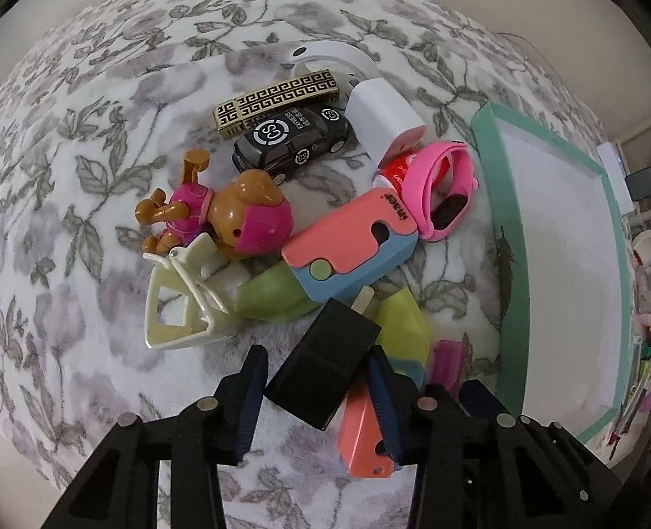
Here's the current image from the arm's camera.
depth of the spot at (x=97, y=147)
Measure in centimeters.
14.4
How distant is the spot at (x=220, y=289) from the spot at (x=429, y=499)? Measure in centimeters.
13.4
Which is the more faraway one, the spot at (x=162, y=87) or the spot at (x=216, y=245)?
spot at (x=162, y=87)
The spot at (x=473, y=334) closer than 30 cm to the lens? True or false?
True
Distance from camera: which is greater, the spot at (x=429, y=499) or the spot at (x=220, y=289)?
spot at (x=220, y=289)
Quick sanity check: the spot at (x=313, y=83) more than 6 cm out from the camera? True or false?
True
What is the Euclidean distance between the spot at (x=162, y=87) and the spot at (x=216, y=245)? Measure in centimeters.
16.0
